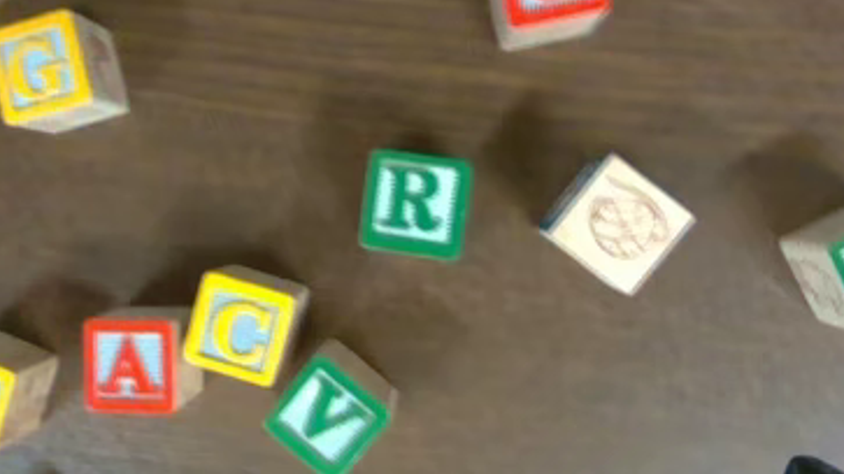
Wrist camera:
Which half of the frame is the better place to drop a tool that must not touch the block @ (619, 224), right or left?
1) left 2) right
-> 1) left
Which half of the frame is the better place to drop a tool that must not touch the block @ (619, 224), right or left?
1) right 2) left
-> 2) left
